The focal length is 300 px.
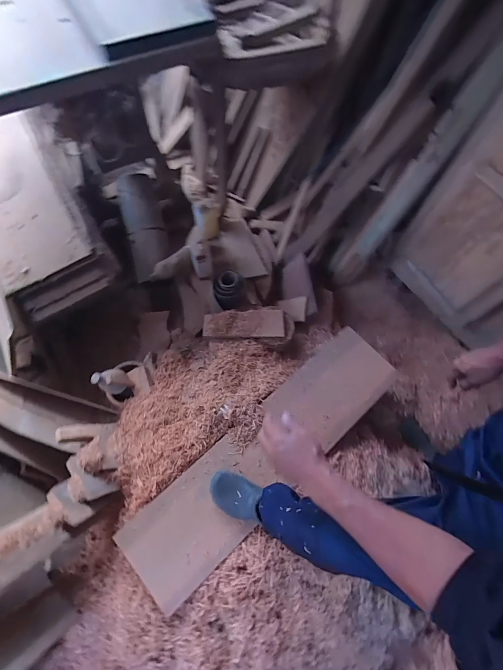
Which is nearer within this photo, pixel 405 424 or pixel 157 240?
pixel 405 424

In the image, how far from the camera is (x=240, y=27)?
1225 millimetres

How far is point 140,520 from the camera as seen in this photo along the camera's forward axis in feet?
2.806

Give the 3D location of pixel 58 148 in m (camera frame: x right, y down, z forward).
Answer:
(-0.975, -0.939, 1.486)

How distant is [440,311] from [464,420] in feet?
1.553

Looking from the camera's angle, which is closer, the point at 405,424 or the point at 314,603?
the point at 314,603

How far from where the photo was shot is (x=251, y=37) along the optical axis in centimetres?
114.1

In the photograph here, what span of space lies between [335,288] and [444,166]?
0.671 meters

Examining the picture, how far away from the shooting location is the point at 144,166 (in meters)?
1.579

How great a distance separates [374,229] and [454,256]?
34.5cm

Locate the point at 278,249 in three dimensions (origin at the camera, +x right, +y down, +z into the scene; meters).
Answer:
(0.135, -0.450, 1.608)

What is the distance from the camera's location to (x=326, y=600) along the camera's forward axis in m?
0.844

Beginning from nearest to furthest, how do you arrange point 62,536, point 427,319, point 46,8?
point 62,536
point 46,8
point 427,319

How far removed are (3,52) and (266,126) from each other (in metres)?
1.103

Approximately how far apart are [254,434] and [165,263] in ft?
2.830

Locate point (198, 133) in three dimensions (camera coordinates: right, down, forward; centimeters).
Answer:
(-30.7, -113.9, 170.6)

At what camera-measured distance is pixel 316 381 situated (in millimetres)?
1075

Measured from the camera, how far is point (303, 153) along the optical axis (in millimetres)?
1551

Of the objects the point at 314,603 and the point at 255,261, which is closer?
the point at 314,603

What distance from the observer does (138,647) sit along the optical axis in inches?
31.57

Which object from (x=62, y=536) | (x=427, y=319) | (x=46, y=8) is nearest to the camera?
(x=62, y=536)

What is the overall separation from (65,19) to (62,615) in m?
1.901

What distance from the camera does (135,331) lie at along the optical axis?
4.501ft
